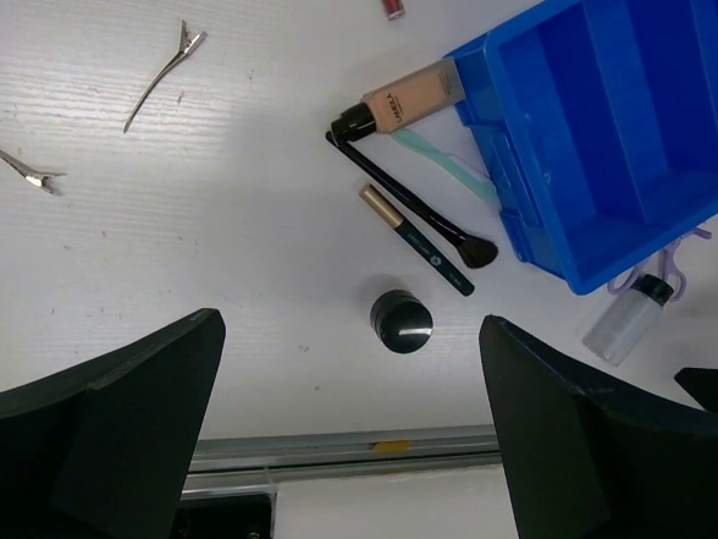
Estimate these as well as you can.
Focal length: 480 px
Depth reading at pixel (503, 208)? About 15.9 inches
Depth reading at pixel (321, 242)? About 15.0 inches
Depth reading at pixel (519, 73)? About 14.8 inches
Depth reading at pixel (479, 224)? About 16.1 inches
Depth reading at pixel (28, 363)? About 13.9 inches
